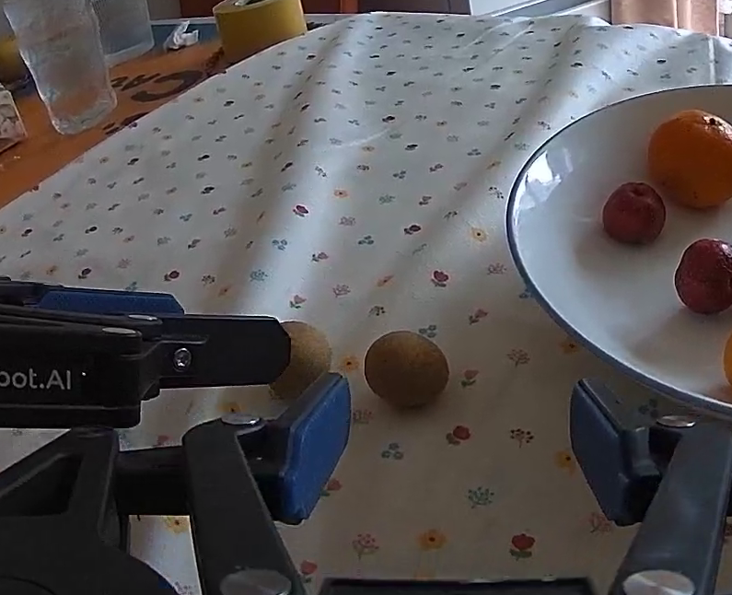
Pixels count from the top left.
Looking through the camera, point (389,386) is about 226 millimeters away.
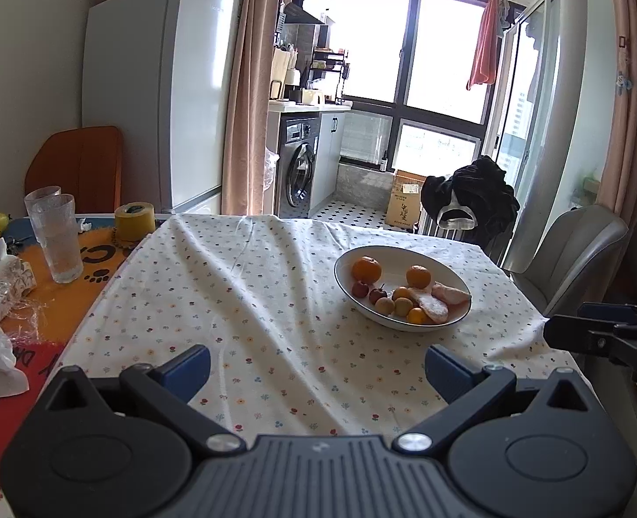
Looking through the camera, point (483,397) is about 72 millimeters away.
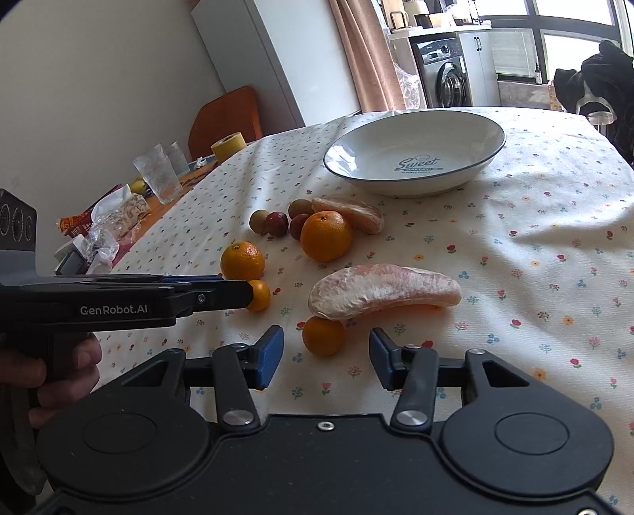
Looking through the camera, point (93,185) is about 1036 millimeters away.
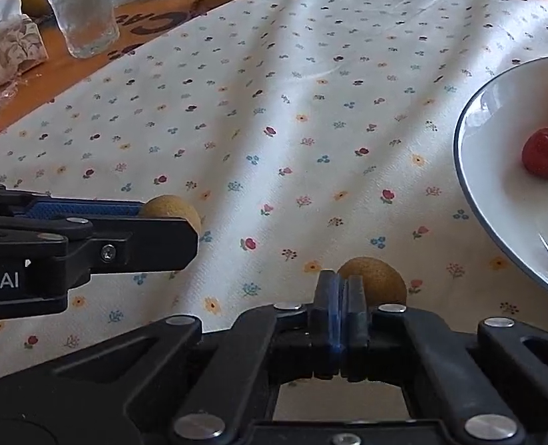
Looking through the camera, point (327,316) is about 105 millimeters away.
